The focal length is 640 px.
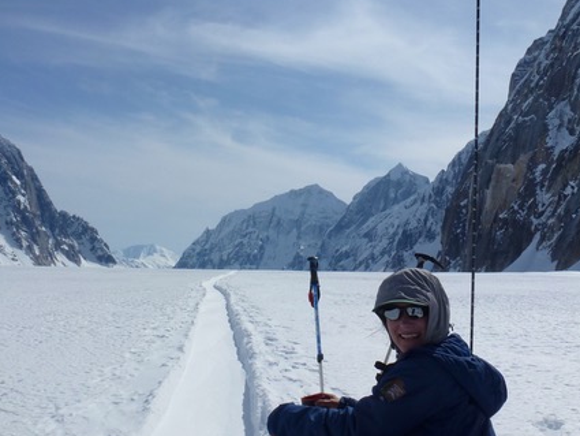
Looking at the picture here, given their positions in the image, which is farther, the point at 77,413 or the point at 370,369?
the point at 370,369

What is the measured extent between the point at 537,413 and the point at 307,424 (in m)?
4.14

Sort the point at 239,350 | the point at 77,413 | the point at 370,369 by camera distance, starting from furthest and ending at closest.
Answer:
the point at 239,350
the point at 370,369
the point at 77,413

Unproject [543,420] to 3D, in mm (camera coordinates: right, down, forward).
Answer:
(2494, 1988, 6247)

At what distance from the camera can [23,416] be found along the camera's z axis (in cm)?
660

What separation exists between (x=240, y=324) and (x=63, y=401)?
7.97m

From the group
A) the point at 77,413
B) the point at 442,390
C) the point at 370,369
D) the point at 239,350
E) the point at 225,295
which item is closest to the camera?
the point at 442,390

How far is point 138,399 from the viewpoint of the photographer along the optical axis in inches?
294

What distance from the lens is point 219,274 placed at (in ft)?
191

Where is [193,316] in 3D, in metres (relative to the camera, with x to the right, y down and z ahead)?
(-2.60, 2.64, 17.00)

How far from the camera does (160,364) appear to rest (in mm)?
9741

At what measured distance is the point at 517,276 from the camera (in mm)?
43550

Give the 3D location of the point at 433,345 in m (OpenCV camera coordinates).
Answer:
(0.71, 0.63, 3.17)

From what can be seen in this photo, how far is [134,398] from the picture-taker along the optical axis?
7.54 meters

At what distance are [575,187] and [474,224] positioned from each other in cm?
7827

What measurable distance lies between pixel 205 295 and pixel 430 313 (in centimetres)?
2270

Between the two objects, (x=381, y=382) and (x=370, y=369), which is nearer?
(x=381, y=382)

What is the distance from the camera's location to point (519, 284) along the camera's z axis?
3205 centimetres

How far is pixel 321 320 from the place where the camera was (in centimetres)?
1597

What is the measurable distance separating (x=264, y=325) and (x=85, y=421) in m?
8.36

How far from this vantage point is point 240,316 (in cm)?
1691

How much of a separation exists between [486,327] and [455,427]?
11.3m
